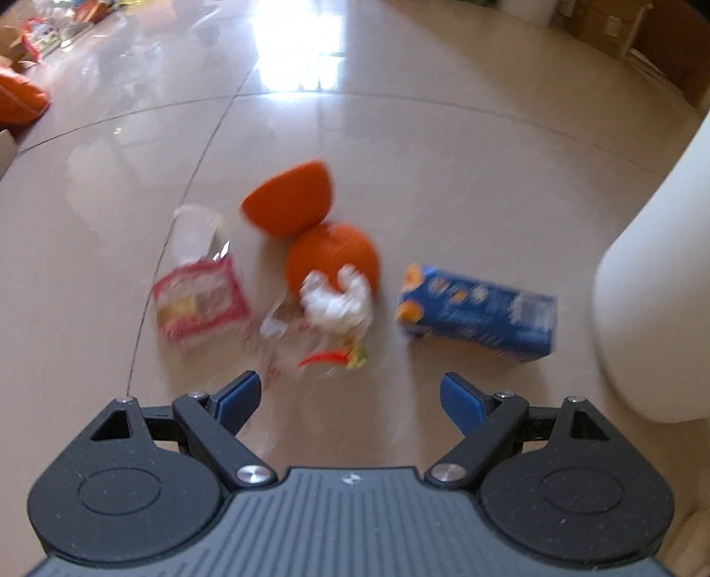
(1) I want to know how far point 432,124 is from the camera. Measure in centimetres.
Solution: Roughly 36 cm from the viewpoint.
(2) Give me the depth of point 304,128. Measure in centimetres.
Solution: I'd say 35 cm.
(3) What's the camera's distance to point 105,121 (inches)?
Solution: Estimated at 15 in.
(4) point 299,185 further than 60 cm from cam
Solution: Nope.
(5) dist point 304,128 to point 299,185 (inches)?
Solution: It comes to 6 in.
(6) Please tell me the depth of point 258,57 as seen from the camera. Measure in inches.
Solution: Close to 18 in.
